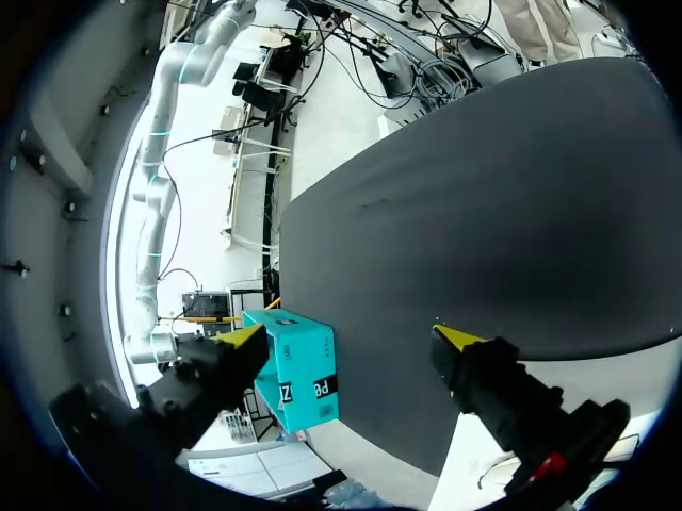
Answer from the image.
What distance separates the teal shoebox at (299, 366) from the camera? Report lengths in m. 0.47
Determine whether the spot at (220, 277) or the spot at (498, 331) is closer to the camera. spot at (498, 331)
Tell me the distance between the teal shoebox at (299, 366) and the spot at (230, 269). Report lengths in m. 2.92
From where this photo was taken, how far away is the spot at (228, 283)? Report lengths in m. 2.88
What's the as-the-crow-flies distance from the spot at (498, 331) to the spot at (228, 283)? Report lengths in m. 3.28
